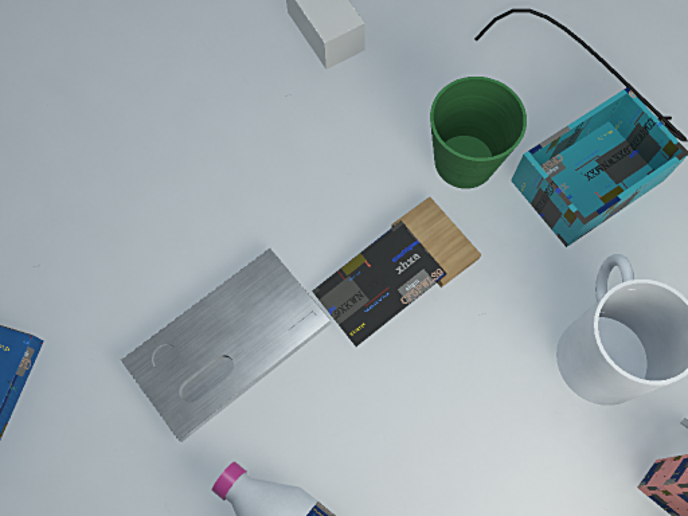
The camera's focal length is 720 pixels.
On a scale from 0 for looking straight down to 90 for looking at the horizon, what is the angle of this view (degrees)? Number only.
19
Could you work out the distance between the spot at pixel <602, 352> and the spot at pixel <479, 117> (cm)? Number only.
27.3
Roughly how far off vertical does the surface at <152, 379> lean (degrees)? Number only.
90
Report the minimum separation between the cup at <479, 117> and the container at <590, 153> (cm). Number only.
1.1
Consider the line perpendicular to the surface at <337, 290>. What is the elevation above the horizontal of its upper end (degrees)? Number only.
82
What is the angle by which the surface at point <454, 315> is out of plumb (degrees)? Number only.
90
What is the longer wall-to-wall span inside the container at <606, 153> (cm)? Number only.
11.8
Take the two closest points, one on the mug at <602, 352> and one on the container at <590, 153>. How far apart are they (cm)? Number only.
3.6
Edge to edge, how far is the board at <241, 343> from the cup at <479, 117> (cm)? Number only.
17.8
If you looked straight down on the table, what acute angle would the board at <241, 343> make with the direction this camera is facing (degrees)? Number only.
53
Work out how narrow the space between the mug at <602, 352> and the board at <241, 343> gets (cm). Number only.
21.2
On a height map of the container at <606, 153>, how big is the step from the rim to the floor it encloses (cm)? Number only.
5.3
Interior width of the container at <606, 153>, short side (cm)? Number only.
7.7
